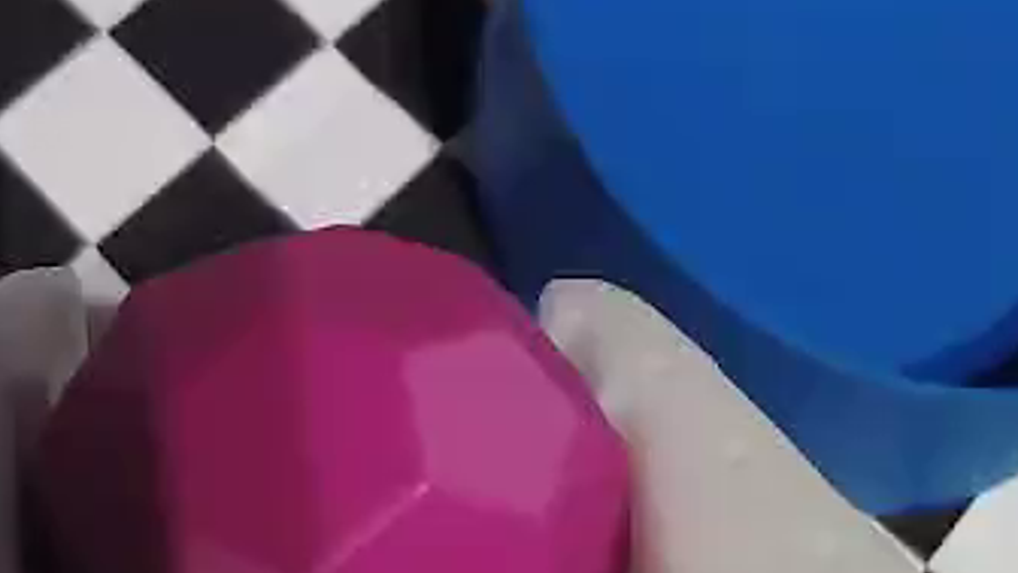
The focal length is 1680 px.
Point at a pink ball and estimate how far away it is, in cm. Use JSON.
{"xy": [328, 486], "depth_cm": 8.0}
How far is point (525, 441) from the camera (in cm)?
8.6
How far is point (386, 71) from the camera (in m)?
0.210
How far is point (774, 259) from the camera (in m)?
0.203
